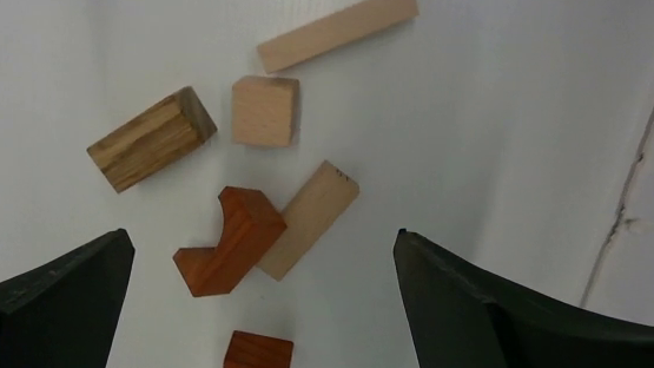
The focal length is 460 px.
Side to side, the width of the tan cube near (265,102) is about 30 mm.
